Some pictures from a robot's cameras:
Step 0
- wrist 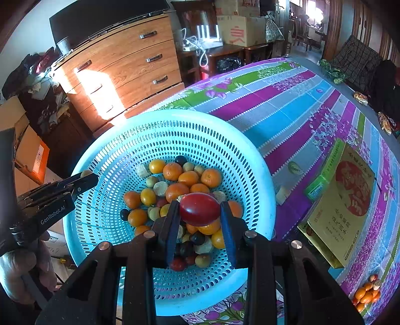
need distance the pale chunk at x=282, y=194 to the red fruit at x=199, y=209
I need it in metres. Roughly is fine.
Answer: 0.23
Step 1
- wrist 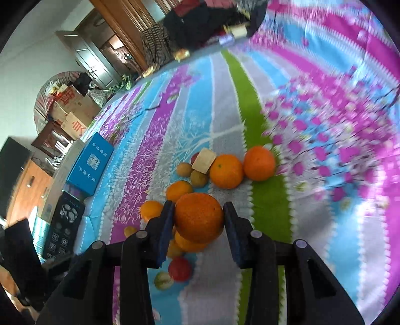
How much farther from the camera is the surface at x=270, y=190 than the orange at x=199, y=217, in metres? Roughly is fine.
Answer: 0.06
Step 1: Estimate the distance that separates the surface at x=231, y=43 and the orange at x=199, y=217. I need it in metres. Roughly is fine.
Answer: 0.93
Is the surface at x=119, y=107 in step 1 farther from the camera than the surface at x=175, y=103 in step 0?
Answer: yes
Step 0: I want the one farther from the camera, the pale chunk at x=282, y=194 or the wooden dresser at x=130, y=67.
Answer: wooden dresser
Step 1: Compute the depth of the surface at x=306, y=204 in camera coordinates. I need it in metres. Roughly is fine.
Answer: 0.13
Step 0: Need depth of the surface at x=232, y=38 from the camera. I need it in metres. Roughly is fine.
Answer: 1.02
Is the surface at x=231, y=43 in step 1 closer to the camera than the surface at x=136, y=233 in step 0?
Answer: no
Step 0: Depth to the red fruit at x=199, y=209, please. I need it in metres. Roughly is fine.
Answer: 0.11
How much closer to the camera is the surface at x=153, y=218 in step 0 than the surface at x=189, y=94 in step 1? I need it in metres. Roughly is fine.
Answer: 0.16
